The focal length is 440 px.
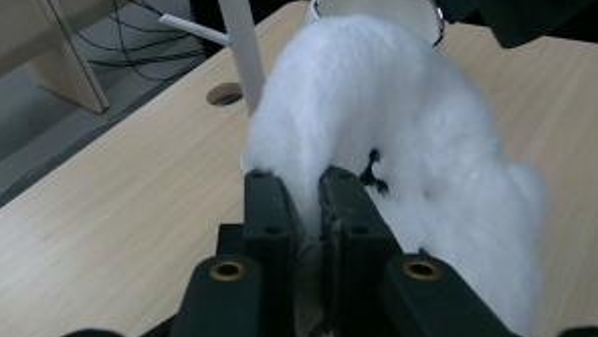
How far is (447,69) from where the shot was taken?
17.1 cm

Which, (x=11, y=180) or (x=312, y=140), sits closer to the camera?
(x=312, y=140)

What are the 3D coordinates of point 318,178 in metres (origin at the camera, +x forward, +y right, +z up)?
(0.109, 0.004, -0.002)

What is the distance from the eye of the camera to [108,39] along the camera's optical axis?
2031mm

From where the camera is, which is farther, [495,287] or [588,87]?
[588,87]

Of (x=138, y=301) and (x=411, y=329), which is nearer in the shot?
(x=411, y=329)

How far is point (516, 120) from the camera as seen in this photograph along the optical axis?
423 mm

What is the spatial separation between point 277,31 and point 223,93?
159 millimetres

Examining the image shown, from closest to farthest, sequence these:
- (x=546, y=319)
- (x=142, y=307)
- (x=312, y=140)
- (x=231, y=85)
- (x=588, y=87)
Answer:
(x=312, y=140) → (x=546, y=319) → (x=142, y=307) → (x=588, y=87) → (x=231, y=85)

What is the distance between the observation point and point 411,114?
0.514 ft

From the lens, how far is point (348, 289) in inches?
3.15

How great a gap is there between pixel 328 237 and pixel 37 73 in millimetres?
2099

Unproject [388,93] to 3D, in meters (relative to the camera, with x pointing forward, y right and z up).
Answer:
(0.148, 0.029, 0.025)

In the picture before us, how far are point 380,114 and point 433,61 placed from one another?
1.52 inches

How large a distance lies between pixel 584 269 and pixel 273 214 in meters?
0.301

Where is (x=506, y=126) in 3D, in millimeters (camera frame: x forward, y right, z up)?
(418, 189, 39)

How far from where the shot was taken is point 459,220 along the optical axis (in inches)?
5.59

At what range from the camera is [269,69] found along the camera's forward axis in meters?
0.547

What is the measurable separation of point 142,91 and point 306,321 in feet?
5.830

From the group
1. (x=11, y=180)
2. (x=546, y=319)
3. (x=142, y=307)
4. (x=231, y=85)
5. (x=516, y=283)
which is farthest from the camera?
(x=11, y=180)

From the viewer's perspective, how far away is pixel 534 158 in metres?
0.385

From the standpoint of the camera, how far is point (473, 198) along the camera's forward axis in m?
0.152

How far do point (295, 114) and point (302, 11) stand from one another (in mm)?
588
